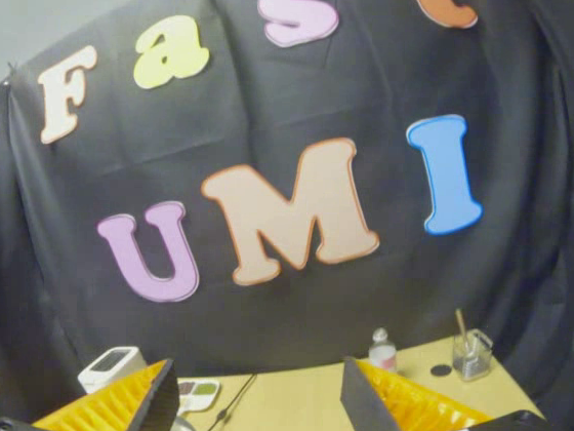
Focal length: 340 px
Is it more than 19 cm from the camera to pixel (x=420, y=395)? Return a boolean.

False

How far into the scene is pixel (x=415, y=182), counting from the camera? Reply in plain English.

73.9 cm from the camera.

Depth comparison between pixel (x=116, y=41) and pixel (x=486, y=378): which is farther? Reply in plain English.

The more distant is pixel (x=116, y=41).

